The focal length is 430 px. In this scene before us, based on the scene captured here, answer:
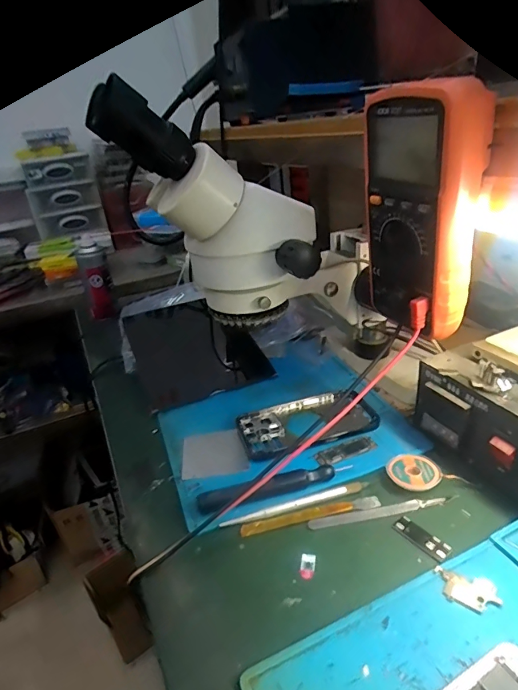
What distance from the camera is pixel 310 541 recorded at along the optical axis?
1.128 ft

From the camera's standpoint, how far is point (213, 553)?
34.2 cm

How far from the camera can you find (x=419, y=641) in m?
0.27

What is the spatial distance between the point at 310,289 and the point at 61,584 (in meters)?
1.17

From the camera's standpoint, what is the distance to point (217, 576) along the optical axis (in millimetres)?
324

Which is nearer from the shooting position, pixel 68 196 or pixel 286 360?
pixel 286 360

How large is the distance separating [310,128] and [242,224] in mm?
283

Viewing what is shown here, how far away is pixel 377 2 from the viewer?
0.53m

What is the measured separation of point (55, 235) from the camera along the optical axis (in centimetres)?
104.1

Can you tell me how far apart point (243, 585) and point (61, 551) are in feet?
3.51

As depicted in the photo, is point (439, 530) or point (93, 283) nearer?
point (439, 530)

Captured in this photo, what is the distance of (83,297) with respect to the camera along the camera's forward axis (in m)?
0.88

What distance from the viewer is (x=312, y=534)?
35.0 centimetres

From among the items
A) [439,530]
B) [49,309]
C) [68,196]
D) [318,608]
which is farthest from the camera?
[68,196]

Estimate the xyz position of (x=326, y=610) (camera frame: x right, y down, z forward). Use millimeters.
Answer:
(46, 181, 292)

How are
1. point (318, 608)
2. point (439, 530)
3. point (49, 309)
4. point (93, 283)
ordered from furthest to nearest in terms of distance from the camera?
1. point (49, 309)
2. point (93, 283)
3. point (439, 530)
4. point (318, 608)

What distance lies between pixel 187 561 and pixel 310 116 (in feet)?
1.73

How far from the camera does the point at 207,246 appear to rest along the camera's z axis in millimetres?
389

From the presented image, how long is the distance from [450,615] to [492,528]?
0.277ft

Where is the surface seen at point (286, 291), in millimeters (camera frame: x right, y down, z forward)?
(28, -54, 435)

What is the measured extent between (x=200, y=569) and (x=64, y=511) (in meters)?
0.95

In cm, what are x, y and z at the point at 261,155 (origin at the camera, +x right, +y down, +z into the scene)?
(0.5, -35.2, 79.4)

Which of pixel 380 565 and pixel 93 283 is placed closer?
pixel 380 565
